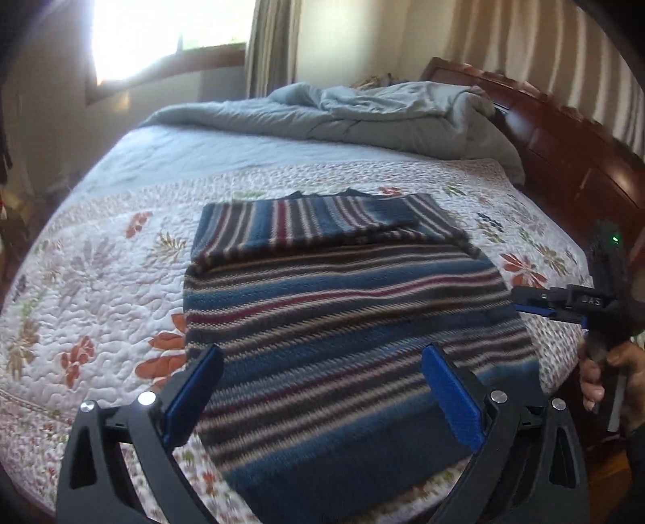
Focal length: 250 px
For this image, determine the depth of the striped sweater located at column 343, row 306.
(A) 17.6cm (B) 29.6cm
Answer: (B) 29.6cm
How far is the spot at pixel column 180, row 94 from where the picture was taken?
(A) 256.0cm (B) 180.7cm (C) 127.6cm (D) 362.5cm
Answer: (C) 127.6cm
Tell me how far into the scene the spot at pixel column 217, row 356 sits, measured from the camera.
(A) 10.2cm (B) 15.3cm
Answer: (A) 10.2cm
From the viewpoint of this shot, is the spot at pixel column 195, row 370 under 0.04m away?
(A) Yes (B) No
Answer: (B) No
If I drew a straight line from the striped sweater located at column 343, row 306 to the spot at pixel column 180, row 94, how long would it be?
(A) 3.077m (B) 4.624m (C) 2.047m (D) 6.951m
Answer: (C) 2.047m
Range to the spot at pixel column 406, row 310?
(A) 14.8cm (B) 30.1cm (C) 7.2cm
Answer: (B) 30.1cm
